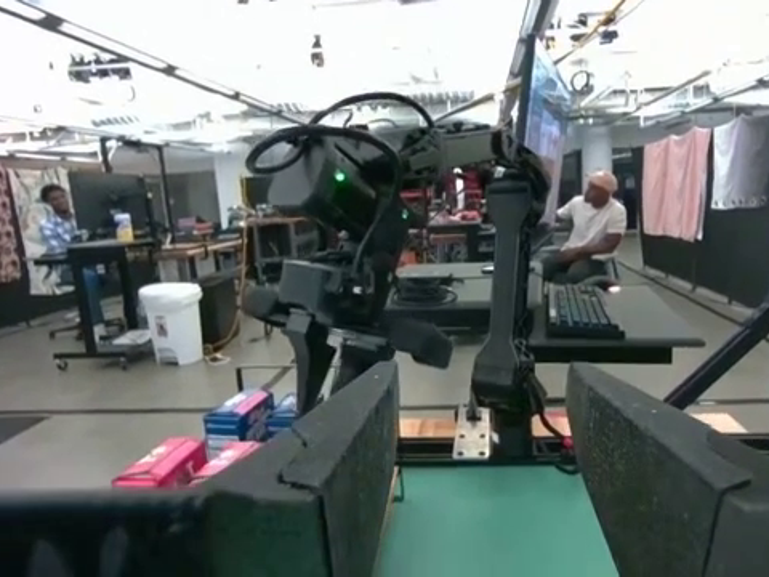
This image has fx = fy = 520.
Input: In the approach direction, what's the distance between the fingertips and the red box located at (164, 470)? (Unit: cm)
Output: 25.0
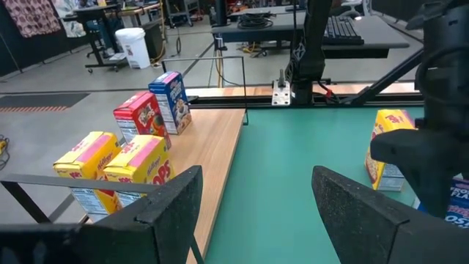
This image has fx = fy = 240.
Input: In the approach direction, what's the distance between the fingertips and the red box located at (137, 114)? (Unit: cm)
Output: 29.0
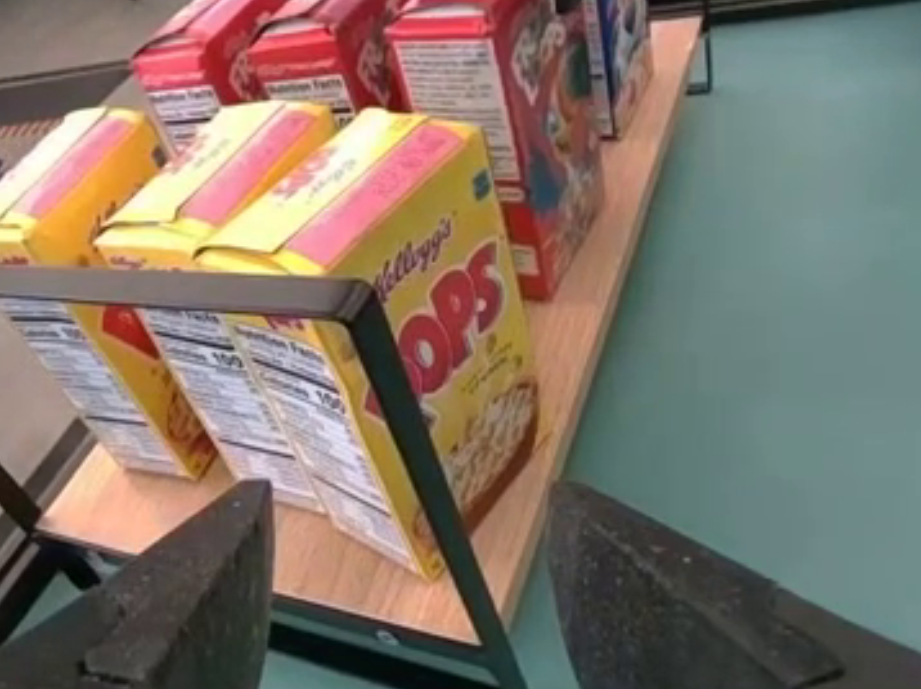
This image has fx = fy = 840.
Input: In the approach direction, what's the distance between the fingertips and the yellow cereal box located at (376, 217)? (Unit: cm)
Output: 10.1
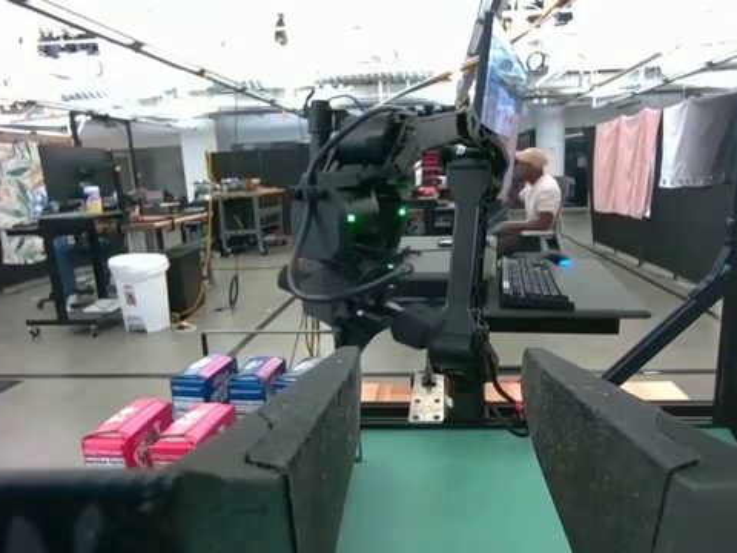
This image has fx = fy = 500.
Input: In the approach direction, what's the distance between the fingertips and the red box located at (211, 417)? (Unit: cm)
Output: 27.2
